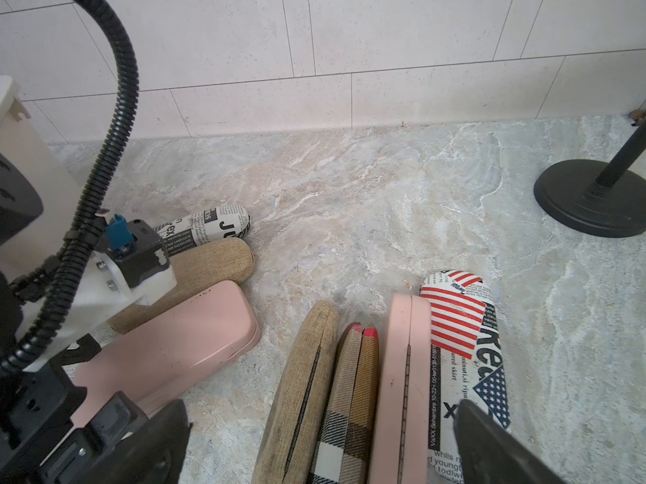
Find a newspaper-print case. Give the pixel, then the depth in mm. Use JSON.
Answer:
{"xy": [209, 222], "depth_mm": 330}

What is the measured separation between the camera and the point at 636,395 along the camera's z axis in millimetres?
215

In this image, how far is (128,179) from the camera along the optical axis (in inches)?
18.92

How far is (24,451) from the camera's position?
0.427 ft

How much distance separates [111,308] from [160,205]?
29.0 cm

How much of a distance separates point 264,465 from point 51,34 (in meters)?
0.659

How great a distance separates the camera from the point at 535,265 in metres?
0.294

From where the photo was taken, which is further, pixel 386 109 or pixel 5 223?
pixel 386 109

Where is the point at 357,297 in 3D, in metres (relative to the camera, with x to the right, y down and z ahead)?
(0.037, 0.057, 0.292)

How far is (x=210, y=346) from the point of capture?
241mm

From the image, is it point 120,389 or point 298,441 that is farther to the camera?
point 120,389

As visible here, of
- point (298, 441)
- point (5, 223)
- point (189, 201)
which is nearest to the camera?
point (5, 223)

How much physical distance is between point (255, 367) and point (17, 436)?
0.512 feet

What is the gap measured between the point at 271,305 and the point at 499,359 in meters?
0.213

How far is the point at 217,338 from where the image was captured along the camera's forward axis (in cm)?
24.5

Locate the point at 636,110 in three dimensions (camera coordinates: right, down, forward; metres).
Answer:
(0.494, -0.193, 0.455)

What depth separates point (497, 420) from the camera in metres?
0.182

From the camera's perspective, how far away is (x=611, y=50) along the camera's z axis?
410 mm
